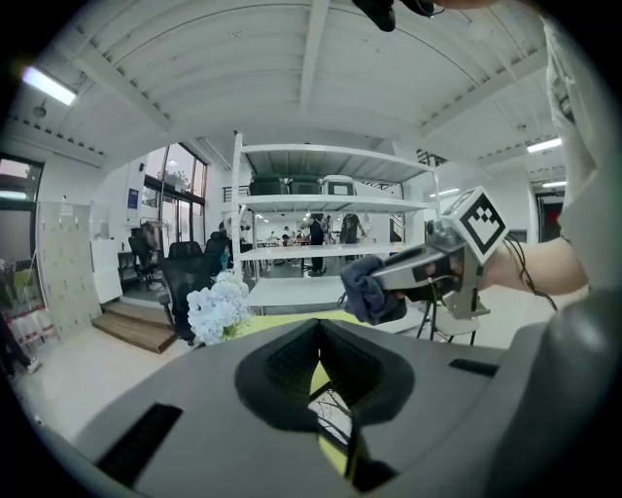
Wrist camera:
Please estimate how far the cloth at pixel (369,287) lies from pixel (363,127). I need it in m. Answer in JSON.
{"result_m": 2.45}
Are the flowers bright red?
No, the flowers are pale blue.
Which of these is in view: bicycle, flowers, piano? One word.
Flowers
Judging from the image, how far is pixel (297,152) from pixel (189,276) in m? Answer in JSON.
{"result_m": 1.58}
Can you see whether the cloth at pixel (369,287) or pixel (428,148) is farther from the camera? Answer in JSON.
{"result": "pixel (428,148)"}
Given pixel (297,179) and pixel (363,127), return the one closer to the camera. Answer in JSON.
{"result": "pixel (297,179)"}
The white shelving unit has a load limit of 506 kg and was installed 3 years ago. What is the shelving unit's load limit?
506 kg
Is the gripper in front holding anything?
The dark jaws at the bottom seem to have a thin, patterned item between or just beyond them.
